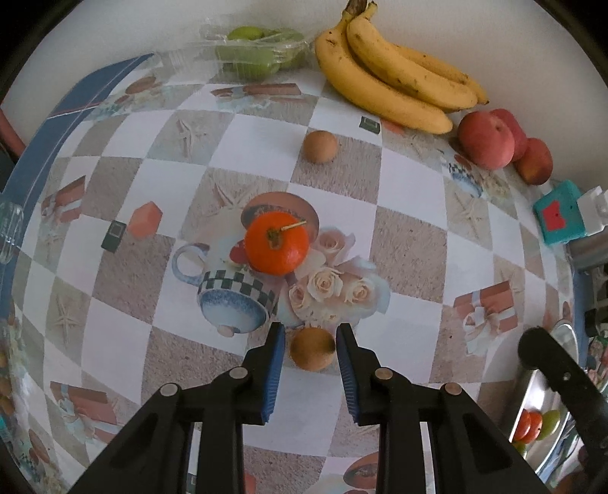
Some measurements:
### Jaw opening for the orange @ [275, 252]?
roughly 35 mm

### What's the depth to the orange @ [275, 252]?
That's 122 mm.

